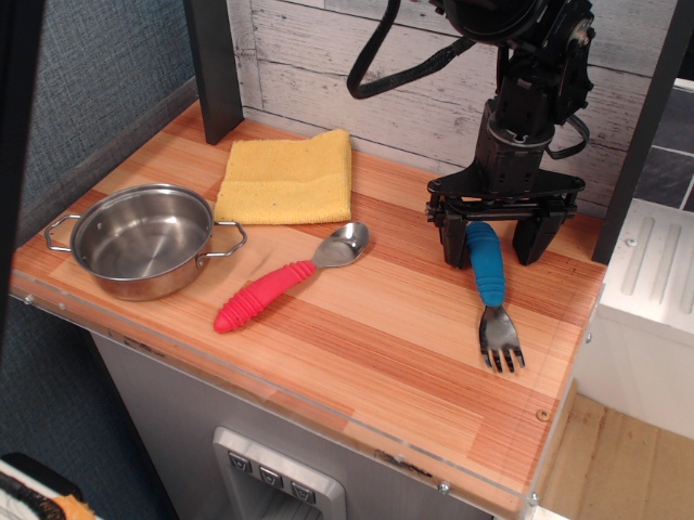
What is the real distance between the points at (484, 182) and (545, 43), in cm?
12.2
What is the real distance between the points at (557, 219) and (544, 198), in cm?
1.8
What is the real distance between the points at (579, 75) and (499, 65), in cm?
4.4
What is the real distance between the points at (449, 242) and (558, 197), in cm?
7.8
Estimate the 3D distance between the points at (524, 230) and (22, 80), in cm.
39.7
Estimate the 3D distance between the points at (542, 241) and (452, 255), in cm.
6.2
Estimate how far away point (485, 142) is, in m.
0.43
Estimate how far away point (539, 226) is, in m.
0.45
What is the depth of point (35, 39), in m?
0.13
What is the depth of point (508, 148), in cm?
39.7
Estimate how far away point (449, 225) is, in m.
0.43
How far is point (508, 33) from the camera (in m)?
0.29
